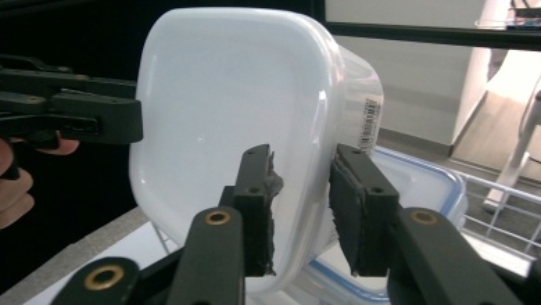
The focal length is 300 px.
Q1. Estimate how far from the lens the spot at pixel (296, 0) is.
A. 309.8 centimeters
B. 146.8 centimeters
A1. B

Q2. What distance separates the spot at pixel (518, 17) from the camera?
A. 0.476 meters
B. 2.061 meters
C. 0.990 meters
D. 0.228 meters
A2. C

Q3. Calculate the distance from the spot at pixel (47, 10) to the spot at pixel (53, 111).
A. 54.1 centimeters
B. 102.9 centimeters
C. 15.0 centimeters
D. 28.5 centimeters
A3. B

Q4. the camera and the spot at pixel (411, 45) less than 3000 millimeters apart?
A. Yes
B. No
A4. A

